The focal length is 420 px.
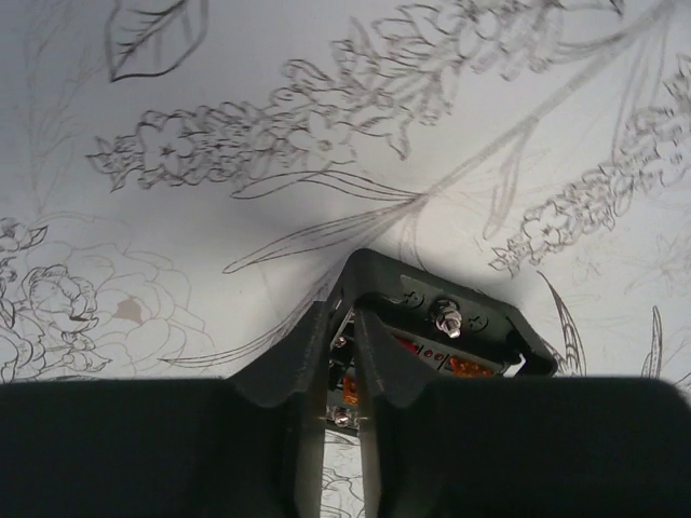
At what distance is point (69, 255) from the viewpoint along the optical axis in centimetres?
16.2

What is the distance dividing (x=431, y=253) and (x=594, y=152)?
0.228ft

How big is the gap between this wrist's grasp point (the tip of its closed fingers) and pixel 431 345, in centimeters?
4.0

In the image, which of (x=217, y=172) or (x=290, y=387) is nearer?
(x=290, y=387)

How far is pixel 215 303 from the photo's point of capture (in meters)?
0.176

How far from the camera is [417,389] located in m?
0.075

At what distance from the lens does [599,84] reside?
0.143m

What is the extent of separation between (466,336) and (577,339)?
6.9cm

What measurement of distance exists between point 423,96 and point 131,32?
94 mm

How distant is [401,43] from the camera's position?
0.133m

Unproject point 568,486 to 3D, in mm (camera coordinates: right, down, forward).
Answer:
(16, 16, 30)

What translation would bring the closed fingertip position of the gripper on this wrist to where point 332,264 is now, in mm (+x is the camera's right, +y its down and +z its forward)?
(1, -16, 20)

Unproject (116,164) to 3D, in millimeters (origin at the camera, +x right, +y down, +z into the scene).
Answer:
(-80, -34, 146)

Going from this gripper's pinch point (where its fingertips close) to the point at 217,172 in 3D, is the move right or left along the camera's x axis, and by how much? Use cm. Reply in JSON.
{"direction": "left", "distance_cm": 3.9}

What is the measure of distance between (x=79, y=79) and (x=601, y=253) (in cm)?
20.3

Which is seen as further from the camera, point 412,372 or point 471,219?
point 471,219

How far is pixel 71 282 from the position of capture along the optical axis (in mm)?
167

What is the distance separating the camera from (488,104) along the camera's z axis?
0.471 feet

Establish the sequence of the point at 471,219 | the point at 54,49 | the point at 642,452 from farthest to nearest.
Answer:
the point at 471,219 → the point at 54,49 → the point at 642,452

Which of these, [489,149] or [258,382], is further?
[489,149]

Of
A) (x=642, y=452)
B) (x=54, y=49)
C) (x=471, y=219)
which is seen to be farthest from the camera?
(x=471, y=219)

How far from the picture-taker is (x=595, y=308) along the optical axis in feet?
0.619

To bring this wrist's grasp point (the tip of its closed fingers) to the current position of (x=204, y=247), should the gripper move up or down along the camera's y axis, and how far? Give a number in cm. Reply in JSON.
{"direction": "up", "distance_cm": 2.3}

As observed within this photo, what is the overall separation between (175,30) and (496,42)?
0.330 feet

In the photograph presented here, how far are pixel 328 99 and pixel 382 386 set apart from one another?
10.1 centimetres

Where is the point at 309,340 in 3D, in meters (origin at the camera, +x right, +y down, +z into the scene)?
(-0.009, 0.020, 0.105)

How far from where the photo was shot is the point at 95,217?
155mm
